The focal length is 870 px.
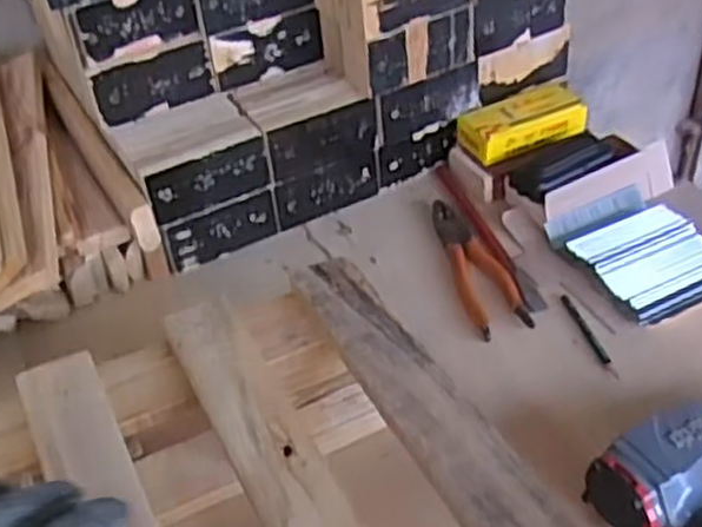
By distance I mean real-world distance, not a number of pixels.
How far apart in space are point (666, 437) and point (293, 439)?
0.26m

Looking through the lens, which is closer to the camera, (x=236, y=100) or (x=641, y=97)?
(x=236, y=100)

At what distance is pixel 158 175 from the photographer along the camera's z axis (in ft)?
2.60

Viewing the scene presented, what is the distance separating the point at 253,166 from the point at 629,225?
1.179ft

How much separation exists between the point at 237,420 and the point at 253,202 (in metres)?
0.37

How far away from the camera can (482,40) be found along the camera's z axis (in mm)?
874

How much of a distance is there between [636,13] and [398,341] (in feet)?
3.51

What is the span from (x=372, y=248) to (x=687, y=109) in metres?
0.97

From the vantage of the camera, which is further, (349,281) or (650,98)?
(650,98)

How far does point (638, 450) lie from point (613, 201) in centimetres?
33.8

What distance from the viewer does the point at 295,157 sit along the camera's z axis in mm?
850

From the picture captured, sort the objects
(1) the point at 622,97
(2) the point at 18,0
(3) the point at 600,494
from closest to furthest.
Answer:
(3) the point at 600,494
(2) the point at 18,0
(1) the point at 622,97

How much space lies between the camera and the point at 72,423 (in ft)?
1.77

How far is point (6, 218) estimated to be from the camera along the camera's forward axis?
2.471ft

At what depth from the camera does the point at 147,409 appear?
575 mm

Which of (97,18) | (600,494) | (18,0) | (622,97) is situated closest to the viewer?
(600,494)

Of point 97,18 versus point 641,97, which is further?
point 641,97

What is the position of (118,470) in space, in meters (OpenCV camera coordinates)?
(-0.140, 0.125, 0.517)

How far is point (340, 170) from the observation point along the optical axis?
88.5 cm

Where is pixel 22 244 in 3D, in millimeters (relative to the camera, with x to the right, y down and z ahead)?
(-273, -15, 730)

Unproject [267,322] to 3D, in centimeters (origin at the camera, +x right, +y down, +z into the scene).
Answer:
(-5.9, 4.2, 61.9)

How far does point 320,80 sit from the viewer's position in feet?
2.88

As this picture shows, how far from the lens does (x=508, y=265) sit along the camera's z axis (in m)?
0.81
